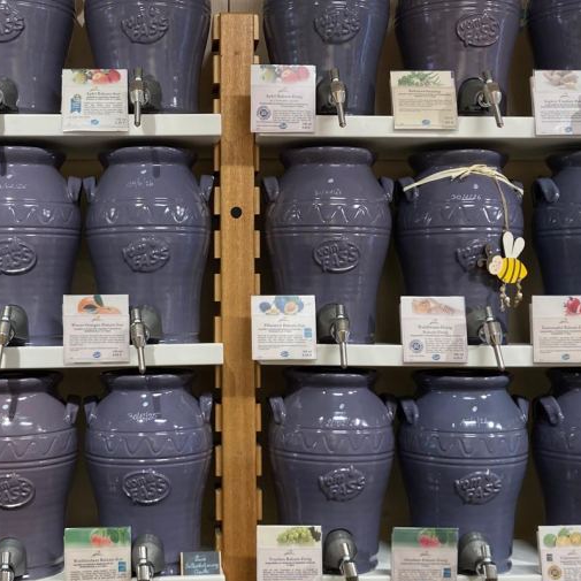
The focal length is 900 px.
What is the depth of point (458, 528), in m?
1.329
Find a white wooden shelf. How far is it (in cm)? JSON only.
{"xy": [525, 357], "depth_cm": 132.6}
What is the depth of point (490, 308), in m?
1.329
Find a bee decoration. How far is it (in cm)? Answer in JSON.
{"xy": [509, 269], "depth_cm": 131.4}
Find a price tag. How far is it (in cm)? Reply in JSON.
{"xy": [572, 559], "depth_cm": 130.6}
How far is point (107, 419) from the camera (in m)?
1.313
